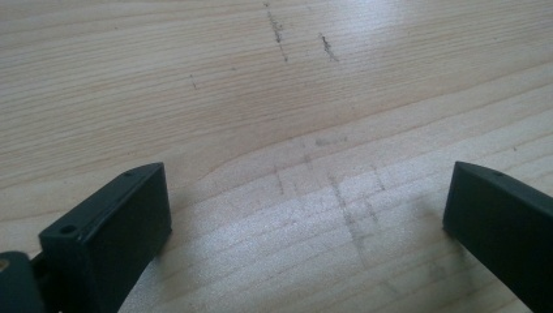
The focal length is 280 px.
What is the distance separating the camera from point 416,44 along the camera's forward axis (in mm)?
134

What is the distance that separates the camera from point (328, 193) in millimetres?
102

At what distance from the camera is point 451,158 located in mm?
108

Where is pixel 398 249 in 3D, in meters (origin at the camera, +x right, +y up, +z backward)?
(0.040, -0.031, -0.094)

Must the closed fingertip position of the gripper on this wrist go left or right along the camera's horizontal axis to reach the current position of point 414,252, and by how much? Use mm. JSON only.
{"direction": "right", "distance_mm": 36}

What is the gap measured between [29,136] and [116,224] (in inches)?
3.35

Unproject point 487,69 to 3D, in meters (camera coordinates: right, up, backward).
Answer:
(0.095, 0.039, -0.127)

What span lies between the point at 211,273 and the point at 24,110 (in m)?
0.107

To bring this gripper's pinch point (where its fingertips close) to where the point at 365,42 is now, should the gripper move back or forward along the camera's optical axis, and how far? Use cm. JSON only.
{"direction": "forward", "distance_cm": 2.1}

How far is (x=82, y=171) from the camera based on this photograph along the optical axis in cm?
10.7

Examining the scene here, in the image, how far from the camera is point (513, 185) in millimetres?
66

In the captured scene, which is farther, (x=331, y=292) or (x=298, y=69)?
(x=298, y=69)

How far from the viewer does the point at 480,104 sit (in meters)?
0.119

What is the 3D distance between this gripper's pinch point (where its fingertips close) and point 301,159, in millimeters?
8

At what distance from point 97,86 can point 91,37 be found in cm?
3.3

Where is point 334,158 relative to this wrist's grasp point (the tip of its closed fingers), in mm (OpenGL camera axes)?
(12, 7, 5)

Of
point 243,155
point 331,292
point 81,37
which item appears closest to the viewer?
point 331,292

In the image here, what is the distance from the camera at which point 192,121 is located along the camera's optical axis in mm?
116

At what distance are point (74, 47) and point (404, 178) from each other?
15.9cm

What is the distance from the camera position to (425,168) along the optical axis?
106 mm

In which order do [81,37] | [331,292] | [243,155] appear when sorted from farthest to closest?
[81,37] > [243,155] > [331,292]

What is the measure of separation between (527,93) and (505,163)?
0.039 meters

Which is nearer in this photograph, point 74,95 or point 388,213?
point 388,213

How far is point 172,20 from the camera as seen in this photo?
0.142 m

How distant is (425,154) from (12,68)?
18.4 centimetres

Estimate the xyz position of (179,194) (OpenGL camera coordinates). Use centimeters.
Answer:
(-3.6, -1.4, -10.3)

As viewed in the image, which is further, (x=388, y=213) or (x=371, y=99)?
(x=371, y=99)
